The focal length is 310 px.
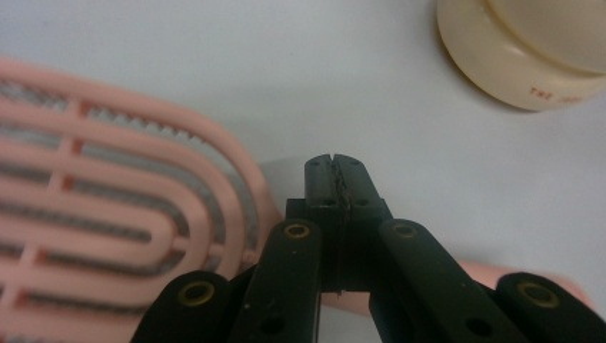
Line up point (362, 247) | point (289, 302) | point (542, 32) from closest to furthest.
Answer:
point (289, 302), point (362, 247), point (542, 32)

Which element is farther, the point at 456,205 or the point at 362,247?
the point at 456,205

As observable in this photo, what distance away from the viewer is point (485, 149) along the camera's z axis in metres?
0.16

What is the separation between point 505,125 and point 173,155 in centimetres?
16.7

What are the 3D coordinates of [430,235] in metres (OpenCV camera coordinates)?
(0.030, 0.015, 0.072)

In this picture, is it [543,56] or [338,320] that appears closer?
[338,320]

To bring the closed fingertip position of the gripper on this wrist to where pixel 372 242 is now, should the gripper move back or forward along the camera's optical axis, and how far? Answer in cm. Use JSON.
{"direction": "back", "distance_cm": 3.6}

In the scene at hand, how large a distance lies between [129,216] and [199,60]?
0.08 m

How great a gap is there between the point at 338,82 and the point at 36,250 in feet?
0.43

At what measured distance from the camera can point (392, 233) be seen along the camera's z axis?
0.238 feet

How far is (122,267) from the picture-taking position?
0.290 ft

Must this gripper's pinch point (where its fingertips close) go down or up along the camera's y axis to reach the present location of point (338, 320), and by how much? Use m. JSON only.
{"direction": "down", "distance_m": 0.046}

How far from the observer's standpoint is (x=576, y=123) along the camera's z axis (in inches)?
7.05

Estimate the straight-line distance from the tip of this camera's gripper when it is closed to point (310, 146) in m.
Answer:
0.03

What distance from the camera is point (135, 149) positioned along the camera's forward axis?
0.10 meters

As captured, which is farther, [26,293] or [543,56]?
[543,56]

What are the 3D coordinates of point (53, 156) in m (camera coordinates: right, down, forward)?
(-0.074, -0.005, 0.091)

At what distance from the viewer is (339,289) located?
83mm

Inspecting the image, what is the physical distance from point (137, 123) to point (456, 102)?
0.15 metres

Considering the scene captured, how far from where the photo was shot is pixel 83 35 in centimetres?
13.2

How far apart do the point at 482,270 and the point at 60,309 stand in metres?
0.15

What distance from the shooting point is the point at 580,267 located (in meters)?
0.15

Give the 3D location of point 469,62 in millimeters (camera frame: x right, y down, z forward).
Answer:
(86, -57, 159)

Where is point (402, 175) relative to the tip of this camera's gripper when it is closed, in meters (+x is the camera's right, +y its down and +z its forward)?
(0.036, -0.006, 0.029)

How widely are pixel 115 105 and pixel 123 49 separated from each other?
0.05 meters

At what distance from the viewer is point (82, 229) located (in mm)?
90

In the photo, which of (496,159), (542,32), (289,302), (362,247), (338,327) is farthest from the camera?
(496,159)
